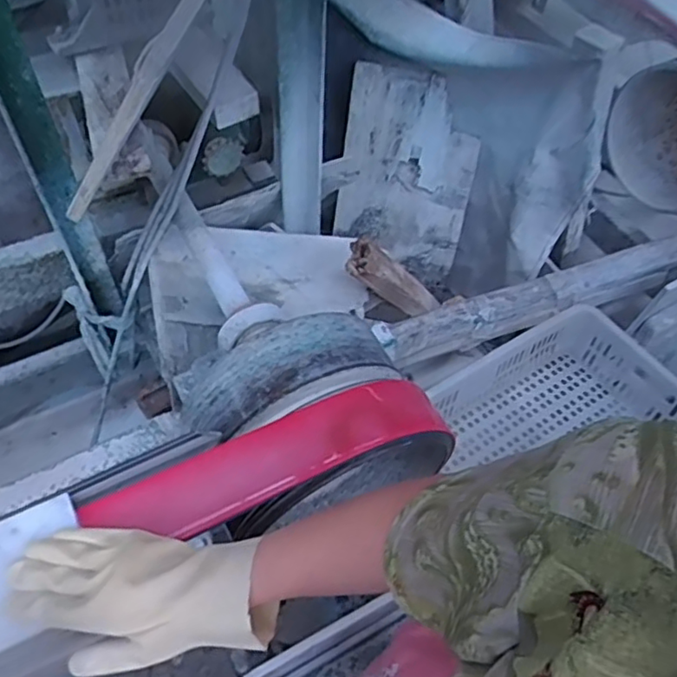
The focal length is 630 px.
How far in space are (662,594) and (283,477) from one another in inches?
17.95

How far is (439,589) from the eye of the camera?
0.347 m

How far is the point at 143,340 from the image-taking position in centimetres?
111.6

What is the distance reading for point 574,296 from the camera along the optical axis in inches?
51.50

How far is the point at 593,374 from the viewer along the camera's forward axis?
138.6cm

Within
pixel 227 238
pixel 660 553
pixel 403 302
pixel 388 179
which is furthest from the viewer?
pixel 388 179

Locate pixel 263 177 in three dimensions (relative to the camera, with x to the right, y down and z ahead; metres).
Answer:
(-0.143, -0.309, 1.209)

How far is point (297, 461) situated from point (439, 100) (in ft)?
3.220

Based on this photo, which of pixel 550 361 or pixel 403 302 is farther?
pixel 550 361

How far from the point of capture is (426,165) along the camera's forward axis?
1444mm

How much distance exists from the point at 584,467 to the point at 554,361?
1206mm

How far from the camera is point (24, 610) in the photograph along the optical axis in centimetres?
48.9

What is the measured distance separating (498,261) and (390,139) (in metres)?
0.376

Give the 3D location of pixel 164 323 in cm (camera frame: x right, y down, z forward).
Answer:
(-26.0, -2.2, 94.2)

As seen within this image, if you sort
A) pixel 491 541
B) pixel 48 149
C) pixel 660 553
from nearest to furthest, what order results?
1. pixel 660 553
2. pixel 491 541
3. pixel 48 149

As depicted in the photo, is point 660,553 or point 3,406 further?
point 3,406

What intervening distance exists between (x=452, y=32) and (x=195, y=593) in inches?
44.73

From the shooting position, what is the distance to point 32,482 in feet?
2.818

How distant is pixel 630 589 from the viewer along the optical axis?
196mm

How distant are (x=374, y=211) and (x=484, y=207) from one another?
257 mm

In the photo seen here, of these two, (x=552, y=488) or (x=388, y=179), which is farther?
(x=388, y=179)

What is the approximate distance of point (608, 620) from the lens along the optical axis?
201mm

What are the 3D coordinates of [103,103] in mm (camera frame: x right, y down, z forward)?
(-328, -328, 882)
